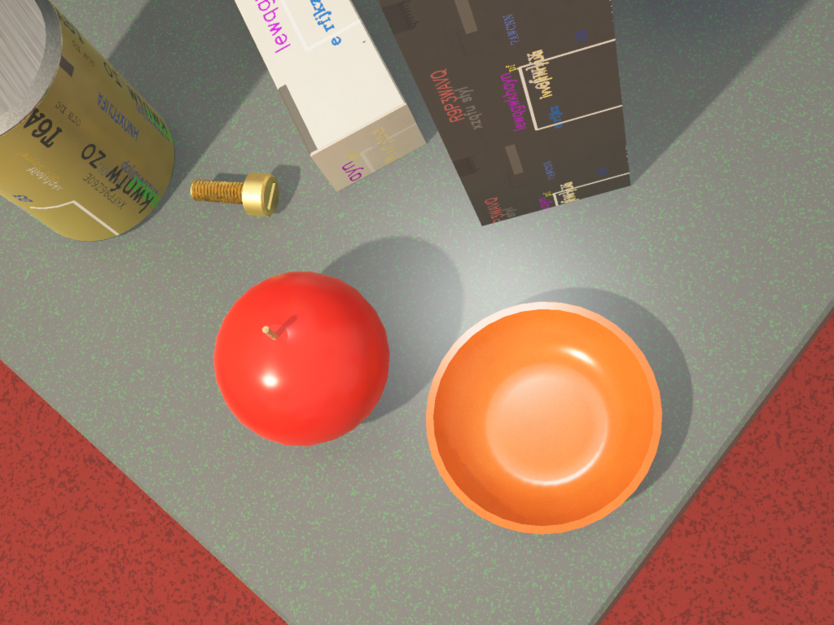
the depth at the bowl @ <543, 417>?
17.4 inches.
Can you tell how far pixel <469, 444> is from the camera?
17.4 inches.
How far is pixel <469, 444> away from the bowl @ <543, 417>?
1.2 inches.
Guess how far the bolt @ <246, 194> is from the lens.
19.1 inches.
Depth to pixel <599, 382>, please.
17.3 inches.
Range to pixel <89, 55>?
17.5 inches.
